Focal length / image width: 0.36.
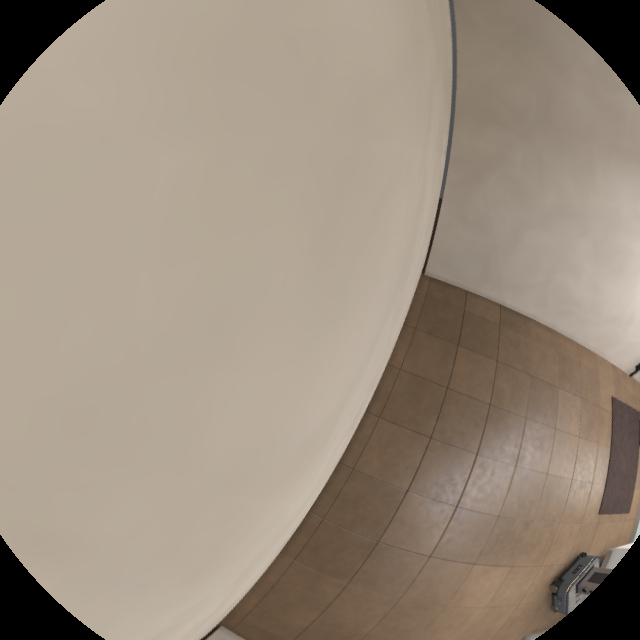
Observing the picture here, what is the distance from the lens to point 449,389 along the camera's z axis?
134.3 cm

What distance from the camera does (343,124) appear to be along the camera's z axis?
78 millimetres

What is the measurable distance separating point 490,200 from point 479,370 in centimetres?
118.9

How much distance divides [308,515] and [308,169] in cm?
151.8

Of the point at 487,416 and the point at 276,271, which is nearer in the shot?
the point at 276,271

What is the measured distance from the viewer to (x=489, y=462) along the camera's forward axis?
3.296 ft

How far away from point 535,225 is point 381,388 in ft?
5.20

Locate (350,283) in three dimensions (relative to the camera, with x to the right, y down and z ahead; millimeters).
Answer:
(22, -26, 163)

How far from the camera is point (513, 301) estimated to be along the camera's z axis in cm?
154.4

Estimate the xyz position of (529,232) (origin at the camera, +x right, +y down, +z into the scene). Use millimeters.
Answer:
(1459, -609, 1066)

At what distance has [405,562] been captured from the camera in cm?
74.5

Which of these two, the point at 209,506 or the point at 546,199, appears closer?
the point at 209,506

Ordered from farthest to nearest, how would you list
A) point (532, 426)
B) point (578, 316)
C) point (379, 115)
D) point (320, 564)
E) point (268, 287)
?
point (578, 316)
point (532, 426)
point (320, 564)
point (379, 115)
point (268, 287)

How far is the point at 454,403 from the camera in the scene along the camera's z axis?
1283 millimetres

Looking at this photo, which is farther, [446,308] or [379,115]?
[446,308]

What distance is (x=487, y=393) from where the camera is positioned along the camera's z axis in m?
1.27

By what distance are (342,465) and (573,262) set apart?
2174 mm

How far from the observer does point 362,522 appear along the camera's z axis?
3.131 feet

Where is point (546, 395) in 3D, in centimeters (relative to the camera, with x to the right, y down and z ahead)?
(177.4, 59.1, 112.8)

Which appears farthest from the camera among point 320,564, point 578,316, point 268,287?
point 578,316

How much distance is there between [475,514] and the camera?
830 millimetres

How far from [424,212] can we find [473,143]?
1.05 meters

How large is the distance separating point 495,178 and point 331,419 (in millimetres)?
1642
